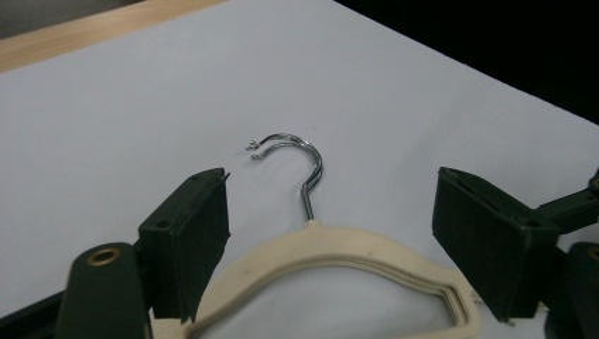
### Ranking the hooks at (319, 164) and the cream shoulder at (332, 245) by distance from the camera, which comes out farther? Tell me briefly.
The hooks is deeper.

### Ranking pixel (349, 325) and pixel (507, 157) by distance from the camera, which comes out farther? Tell me briefly.
Pixel (507, 157) is deeper.

### Ranking pixel (91, 243) and pixel (394, 119) by distance from the camera, which comes out farther? Tell me briefly.
Pixel (394, 119) is deeper.

### Ranking pixel (512, 163) and pixel (544, 116) by distance from the camera, which comes out farther? Tell me briefly.
Pixel (544, 116) is deeper.

### What's the camera depth reading for pixel (435, 184)? Tell me briefly.
Around 23.2 cm.

